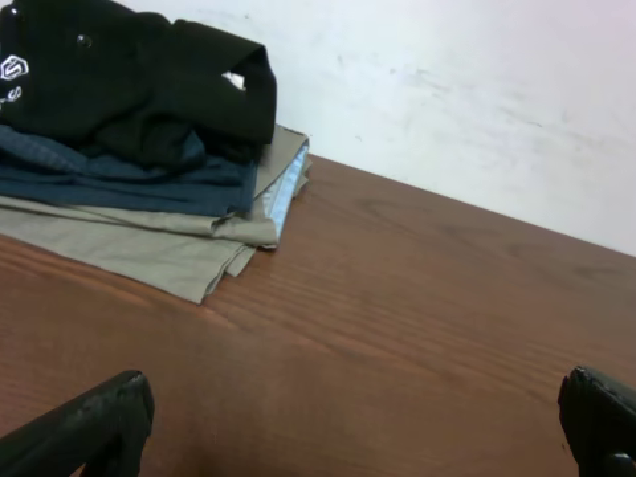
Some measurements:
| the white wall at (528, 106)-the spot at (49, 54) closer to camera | the spot at (49, 54) |
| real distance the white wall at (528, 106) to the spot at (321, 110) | 26.5 centimetres |
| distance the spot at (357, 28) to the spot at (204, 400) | 43.9 centimetres |
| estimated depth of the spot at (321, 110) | 56.6 centimetres |
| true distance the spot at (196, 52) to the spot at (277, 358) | 30.1 centimetres |
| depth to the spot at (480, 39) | 49.3 centimetres |
